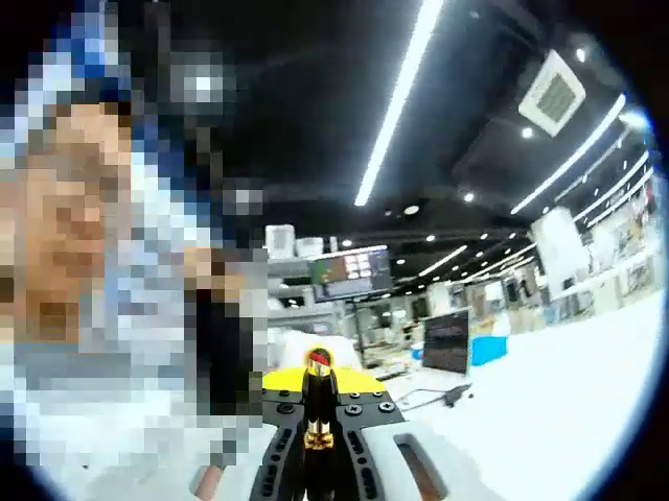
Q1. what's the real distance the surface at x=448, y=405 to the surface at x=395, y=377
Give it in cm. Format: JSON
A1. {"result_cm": 43.6}

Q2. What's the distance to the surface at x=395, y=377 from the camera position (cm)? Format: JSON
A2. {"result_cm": 82.9}

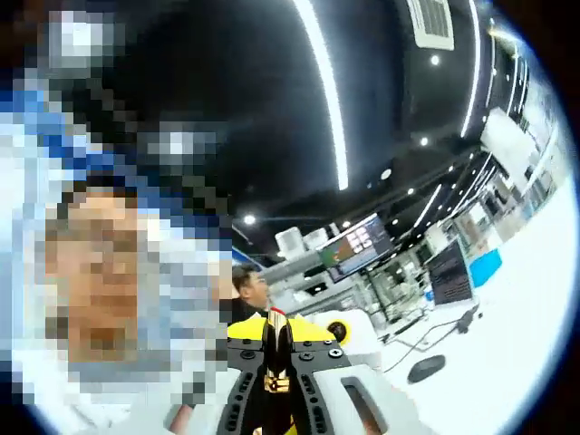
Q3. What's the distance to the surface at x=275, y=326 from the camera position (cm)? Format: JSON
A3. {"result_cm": 8.3}

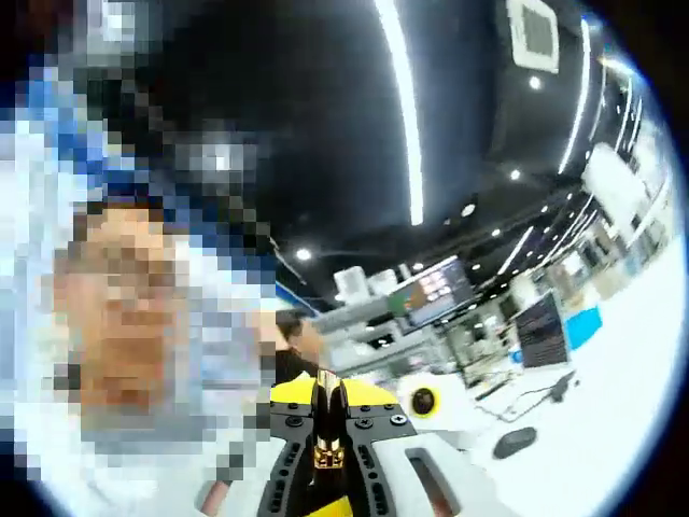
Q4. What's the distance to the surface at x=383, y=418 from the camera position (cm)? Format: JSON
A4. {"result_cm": 6.6}

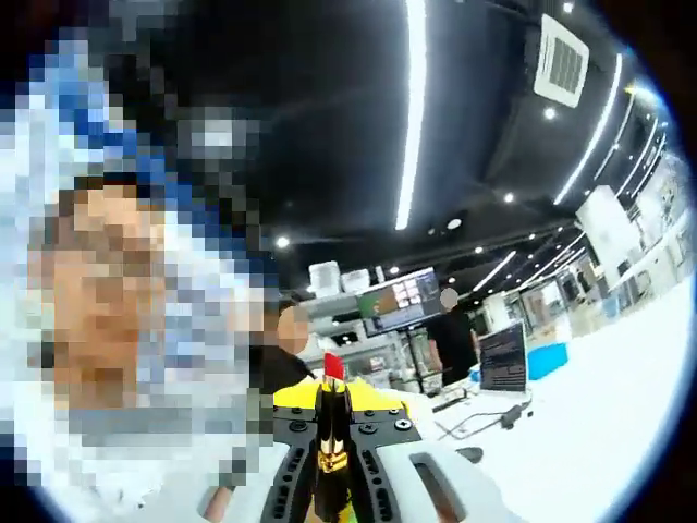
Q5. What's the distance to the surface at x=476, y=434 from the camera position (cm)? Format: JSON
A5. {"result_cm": 42.3}

